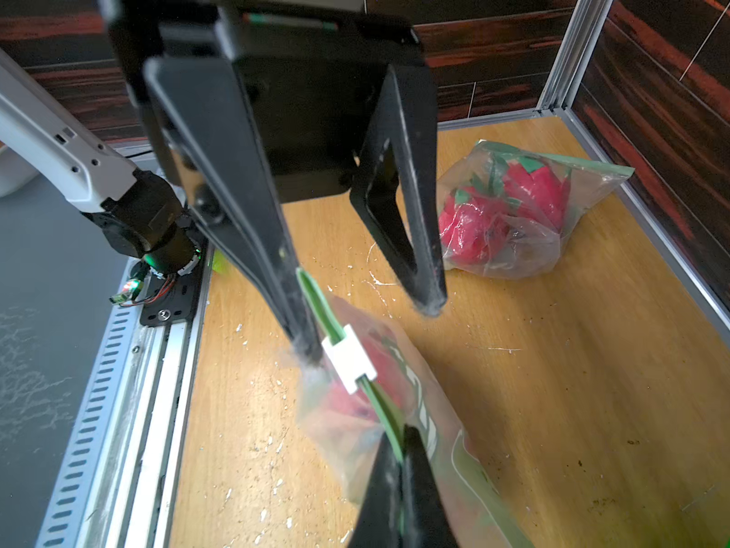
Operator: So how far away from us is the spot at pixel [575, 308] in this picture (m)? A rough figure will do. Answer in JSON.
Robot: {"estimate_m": 0.41}
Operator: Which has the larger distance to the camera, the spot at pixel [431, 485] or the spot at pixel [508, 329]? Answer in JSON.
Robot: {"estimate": "spot at pixel [508, 329]"}
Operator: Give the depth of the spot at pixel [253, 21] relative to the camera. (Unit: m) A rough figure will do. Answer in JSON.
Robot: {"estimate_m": 0.09}
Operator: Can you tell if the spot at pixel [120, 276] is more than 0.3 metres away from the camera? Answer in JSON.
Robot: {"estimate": true}
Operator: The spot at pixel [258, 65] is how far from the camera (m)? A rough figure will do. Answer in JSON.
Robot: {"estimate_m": 0.09}
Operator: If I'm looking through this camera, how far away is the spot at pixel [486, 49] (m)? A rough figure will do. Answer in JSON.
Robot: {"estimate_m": 0.59}
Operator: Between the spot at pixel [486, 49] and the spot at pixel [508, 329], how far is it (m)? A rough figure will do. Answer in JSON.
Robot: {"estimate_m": 0.52}
